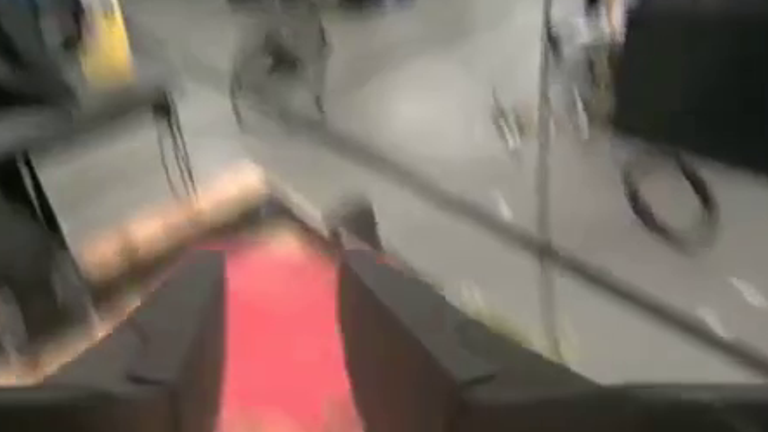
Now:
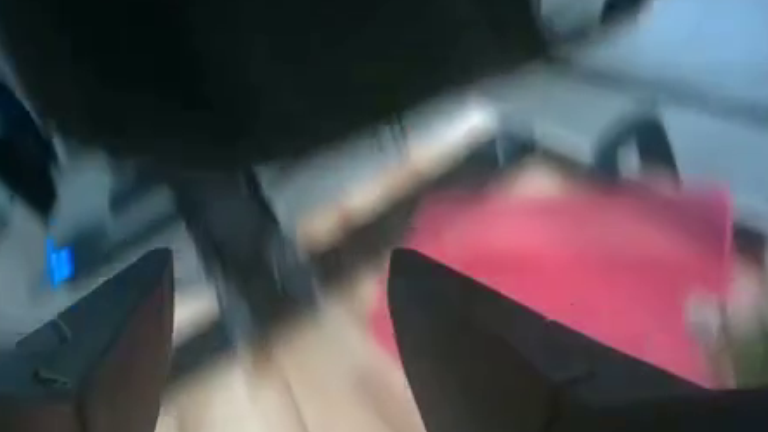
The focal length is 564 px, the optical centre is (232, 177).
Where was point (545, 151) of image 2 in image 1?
[297, 221]
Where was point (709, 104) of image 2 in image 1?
[423, 193]
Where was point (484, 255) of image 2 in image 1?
[237, 301]
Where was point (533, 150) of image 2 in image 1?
[287, 216]
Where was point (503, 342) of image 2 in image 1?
on the gripper
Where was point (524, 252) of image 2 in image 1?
[267, 302]
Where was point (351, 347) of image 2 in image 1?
hidden
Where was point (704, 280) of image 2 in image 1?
hidden
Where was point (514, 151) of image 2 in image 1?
[272, 215]
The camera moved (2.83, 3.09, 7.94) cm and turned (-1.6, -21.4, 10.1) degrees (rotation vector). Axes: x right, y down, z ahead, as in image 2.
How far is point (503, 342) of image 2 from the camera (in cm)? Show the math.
Same point in image 1: it moves with the camera, so can't triangulate
Depth by eye ≈ 7.1 cm
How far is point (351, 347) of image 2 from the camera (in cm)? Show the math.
Same point in image 1: hidden, so can't triangulate
Depth by eye ≈ 59.7 cm
